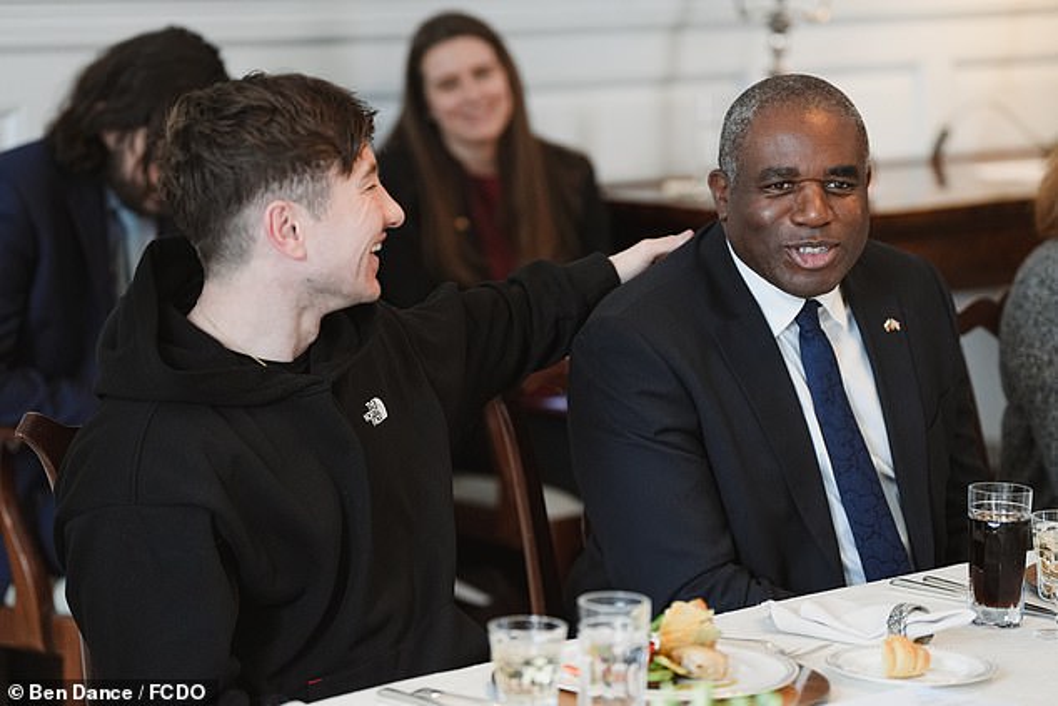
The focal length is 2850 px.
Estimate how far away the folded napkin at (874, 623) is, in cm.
257.5
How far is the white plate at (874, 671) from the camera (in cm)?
247.8
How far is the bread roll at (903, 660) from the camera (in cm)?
245.7
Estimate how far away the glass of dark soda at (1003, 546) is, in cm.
263.2
